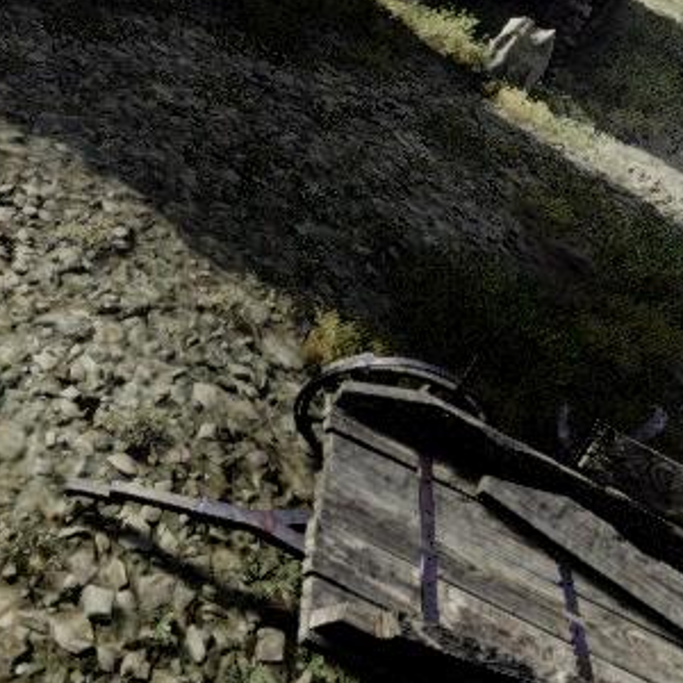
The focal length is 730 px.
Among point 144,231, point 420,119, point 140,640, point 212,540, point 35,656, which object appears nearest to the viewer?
point 35,656

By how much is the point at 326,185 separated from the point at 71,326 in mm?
4262

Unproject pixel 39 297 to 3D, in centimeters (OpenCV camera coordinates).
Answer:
(-221, -33, 499)

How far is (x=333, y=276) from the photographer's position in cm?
713

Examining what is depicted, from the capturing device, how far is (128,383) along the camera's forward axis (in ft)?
15.9

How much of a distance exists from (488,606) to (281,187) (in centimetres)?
515

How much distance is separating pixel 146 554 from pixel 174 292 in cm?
238

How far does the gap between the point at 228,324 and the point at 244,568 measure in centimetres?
212

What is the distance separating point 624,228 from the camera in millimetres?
10736

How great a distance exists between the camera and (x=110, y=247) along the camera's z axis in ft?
18.9

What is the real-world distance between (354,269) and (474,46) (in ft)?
31.7

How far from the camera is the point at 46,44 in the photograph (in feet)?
25.7

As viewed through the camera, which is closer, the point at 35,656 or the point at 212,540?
the point at 35,656

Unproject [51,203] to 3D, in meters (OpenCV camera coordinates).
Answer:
(-2.48, -1.18, 5.78)

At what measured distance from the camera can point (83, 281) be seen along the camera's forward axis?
5.34 metres

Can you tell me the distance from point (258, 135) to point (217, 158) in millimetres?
1029

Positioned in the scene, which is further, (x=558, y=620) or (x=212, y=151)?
(x=212, y=151)

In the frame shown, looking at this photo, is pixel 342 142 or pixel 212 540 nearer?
pixel 212 540

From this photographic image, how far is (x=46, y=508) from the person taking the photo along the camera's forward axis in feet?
12.8

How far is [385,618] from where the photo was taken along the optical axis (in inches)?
109

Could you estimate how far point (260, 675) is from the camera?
12.7ft

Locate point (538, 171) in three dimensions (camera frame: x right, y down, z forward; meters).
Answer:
(2.90, -2.68, 12.00)

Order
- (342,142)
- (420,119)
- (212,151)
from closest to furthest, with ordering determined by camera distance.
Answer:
(212,151), (342,142), (420,119)
